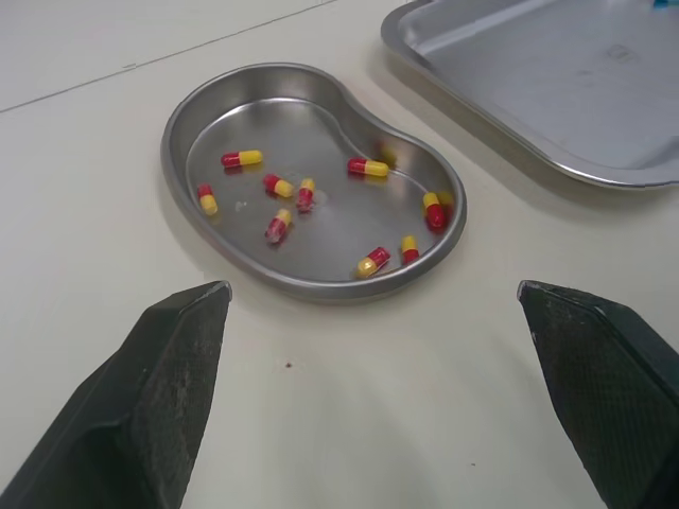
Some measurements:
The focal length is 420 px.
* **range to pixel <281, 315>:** 184 millimeters
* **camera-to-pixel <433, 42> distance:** 311 millimeters
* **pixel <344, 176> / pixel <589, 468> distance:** 177 millimeters
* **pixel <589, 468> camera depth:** 77 millimeters
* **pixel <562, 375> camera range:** 85 millimeters
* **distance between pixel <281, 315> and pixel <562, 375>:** 122 millimeters
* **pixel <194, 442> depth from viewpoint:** 77 millimeters
